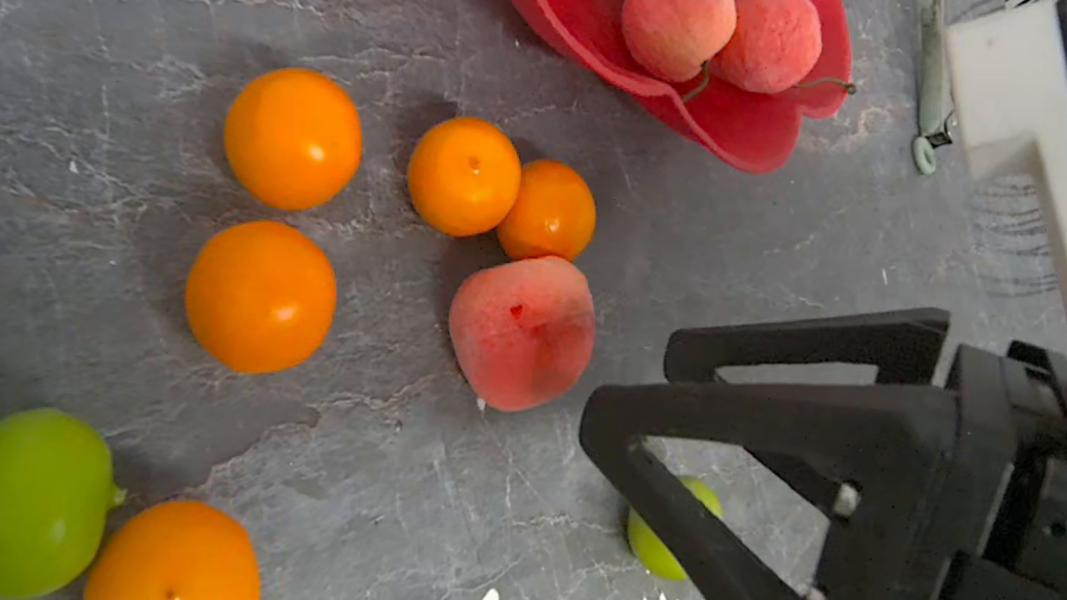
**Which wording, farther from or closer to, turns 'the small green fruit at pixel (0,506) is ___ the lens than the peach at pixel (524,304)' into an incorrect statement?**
farther from

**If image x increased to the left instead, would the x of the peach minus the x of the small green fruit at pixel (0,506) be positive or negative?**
negative

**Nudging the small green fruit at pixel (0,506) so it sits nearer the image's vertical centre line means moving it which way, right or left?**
right

